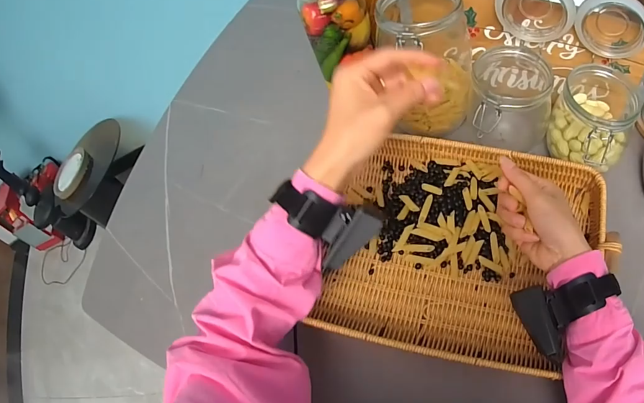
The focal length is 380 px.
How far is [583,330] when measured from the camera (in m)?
0.256

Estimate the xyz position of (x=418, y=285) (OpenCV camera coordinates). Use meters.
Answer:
(0.107, 0.096, 0.415)

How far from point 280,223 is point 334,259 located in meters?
0.066

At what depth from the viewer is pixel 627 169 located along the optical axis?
1.280 ft

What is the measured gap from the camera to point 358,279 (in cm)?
44.6

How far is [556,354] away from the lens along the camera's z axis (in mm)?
277

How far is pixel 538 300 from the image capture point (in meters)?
0.296

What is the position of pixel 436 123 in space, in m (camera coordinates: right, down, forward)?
(0.147, -0.103, 0.474)

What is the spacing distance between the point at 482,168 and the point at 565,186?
0.360ft

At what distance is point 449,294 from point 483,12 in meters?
0.348

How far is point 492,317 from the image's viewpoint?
37.1 centimetres

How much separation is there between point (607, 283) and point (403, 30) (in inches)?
12.42

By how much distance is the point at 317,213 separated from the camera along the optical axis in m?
0.323

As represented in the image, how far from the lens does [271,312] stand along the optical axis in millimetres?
335

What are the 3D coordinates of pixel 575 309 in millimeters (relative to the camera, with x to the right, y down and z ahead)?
(215, 96, 266)

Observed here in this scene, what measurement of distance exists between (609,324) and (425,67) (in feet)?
0.900

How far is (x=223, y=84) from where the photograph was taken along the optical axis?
729 millimetres

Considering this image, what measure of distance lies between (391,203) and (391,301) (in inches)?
4.68
